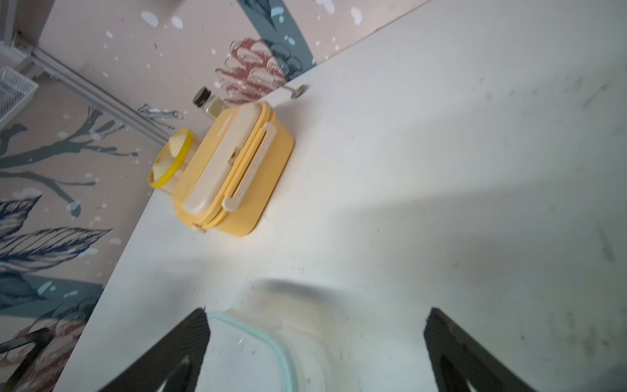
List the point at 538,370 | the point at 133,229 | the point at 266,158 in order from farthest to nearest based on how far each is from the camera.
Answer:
the point at 133,229 > the point at 266,158 > the point at 538,370

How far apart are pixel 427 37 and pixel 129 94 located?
809 mm

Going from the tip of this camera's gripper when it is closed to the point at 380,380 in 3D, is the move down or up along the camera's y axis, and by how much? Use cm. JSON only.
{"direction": "down", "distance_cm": 8.5}

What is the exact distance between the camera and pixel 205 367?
0.272 meters

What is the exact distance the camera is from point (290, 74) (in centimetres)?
54.7

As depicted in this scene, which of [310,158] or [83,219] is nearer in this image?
[310,158]

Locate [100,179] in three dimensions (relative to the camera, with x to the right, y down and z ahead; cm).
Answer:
(-63.7, -3.8, 65.2)

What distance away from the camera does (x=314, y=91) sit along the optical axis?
41.7 cm

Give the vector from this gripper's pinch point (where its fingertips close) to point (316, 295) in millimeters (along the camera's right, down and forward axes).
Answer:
(1, 49, 137)

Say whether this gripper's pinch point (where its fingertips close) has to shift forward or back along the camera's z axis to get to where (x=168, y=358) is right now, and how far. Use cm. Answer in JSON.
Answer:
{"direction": "back", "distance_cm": 2.4}

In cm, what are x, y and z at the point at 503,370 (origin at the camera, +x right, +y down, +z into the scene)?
(5.4, 4.7, 6.2)

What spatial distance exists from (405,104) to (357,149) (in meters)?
0.078

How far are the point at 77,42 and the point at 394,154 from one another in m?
0.815

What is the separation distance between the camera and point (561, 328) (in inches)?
5.27

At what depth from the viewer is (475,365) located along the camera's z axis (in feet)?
0.214

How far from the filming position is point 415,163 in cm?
23.5

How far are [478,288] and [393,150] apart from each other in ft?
0.493

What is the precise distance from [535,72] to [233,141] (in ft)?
1.112

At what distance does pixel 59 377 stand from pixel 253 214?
624 millimetres

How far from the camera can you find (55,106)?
1.974 ft

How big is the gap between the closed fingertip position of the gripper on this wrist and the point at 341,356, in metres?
0.131

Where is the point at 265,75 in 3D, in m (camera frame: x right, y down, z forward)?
(-0.126, -0.281, 0.559)

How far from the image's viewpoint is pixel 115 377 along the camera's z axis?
37.4 centimetres

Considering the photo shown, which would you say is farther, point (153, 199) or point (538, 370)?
point (153, 199)

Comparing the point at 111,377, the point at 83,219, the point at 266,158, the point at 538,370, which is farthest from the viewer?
the point at 83,219

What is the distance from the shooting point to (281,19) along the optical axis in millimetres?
462

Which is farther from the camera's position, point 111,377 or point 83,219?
point 83,219
